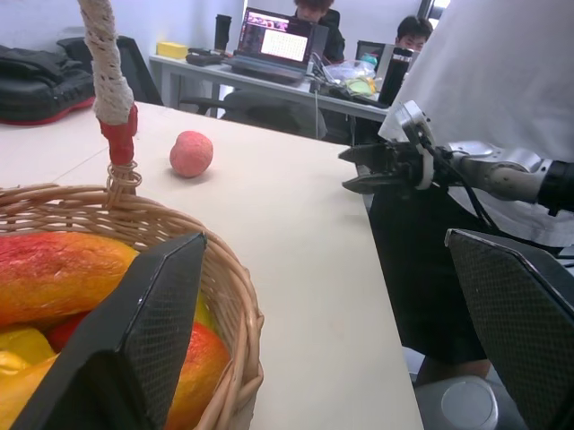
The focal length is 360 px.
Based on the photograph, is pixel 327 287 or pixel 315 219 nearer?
pixel 327 287

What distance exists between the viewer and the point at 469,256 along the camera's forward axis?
9.3 cm

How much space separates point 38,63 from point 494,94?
699 millimetres

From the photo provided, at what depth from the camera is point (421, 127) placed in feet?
1.472

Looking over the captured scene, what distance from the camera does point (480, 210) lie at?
484 millimetres

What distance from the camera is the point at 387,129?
614 millimetres

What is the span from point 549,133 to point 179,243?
0.505 meters

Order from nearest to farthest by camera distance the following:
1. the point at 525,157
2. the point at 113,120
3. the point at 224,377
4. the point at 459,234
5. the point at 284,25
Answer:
the point at 459,234
the point at 224,377
the point at 113,120
the point at 525,157
the point at 284,25

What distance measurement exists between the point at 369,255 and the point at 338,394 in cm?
19.1

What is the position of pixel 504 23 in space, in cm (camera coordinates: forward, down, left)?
(45.4, -25.5, -28.4)

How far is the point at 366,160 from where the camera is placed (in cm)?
55.0

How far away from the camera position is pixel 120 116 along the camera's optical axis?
18.6 centimetres

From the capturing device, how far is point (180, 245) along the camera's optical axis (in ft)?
0.284

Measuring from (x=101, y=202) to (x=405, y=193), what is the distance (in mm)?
388

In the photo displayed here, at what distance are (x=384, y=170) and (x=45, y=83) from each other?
55.6cm

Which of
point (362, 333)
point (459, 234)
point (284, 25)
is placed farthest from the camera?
point (284, 25)

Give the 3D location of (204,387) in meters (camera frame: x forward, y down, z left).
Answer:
(0.162, 0.078, 0.038)

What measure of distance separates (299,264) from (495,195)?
0.257 m

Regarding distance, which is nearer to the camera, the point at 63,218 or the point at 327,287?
the point at 63,218

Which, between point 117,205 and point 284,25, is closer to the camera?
point 117,205

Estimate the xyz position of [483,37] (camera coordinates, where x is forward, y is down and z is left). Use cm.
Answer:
(47.7, -24.9, -27.0)

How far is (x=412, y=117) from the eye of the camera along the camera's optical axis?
0.446 meters

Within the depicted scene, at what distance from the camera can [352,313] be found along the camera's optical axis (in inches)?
12.76
